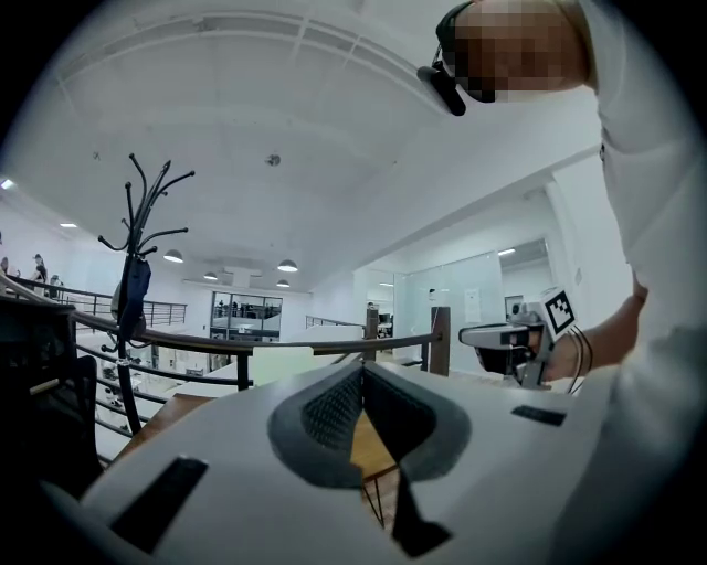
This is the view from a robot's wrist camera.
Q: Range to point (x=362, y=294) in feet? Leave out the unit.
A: 13.3
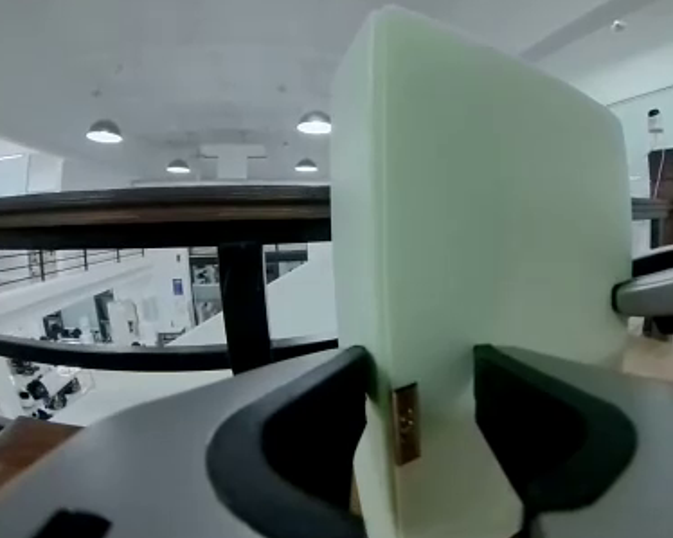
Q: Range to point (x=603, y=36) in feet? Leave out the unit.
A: 4.6
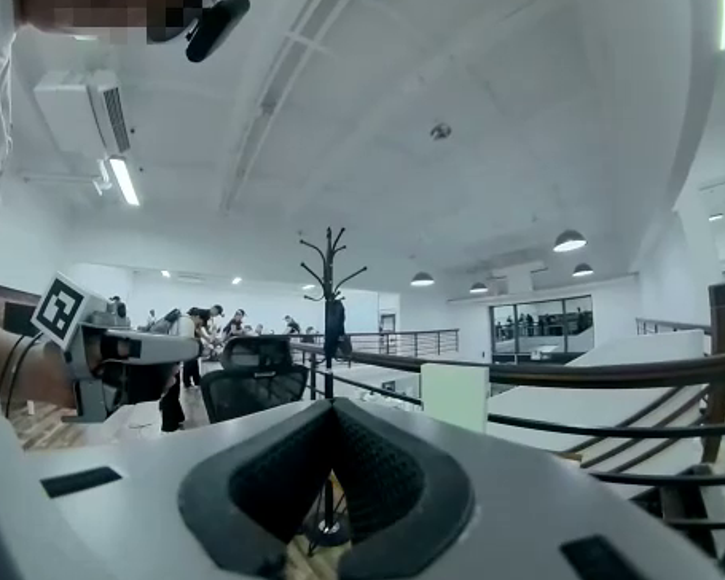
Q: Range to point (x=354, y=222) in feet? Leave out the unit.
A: 17.2
